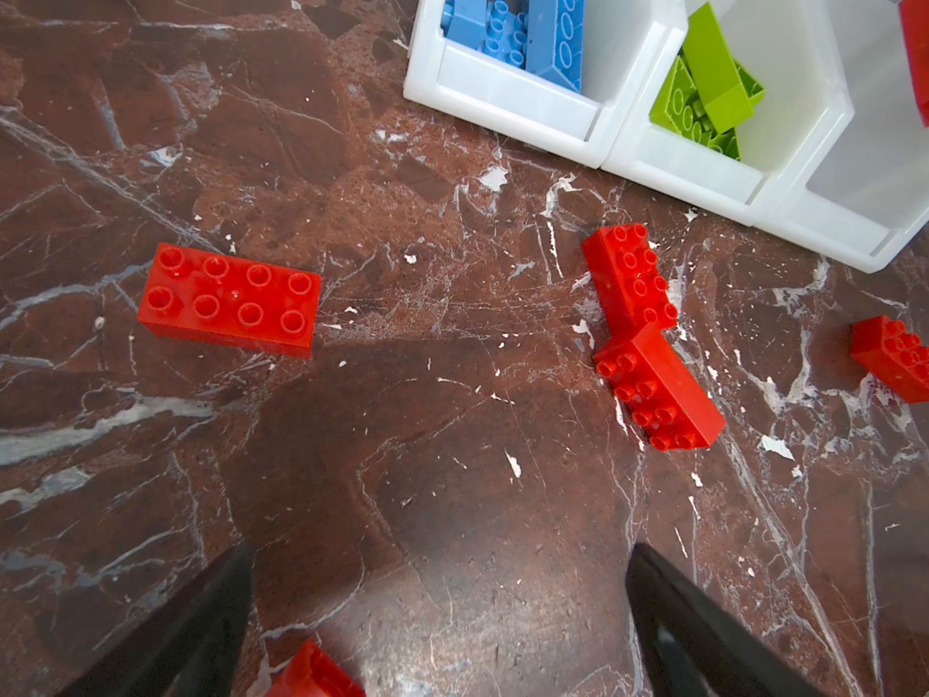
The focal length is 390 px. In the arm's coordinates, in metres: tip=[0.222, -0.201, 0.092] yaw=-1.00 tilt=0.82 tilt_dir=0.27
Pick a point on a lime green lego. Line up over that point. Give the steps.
Lime green lego: pixel (713, 66)
Where the gripper would land: (375, 533)
Error right in the picture ≈ 0.179 m
Error up in the picture ≈ 0.237 m
Picture right, in the arm's axes = (cos(yaw), sin(yaw)) = (cos(-1.00), sin(-1.00)) = (0.540, -0.841)
Picture up, in the arm's axes = (-sin(yaw), cos(yaw)) = (0.841, 0.540)
Move = error right × picture right + error up × picture up = 0.179 × (0.540, -0.841) + 0.237 × (0.841, 0.540) = (0.296, -0.023) m
Target = tip + move = (0.222, -0.201) + (0.296, -0.023) = (0.518, -0.224) m
Distance to move = √(0.296² + (-0.023)²) = 0.297 m
Lined up already (within 0.02 m)? 0.297 ≥ 0.02, so no
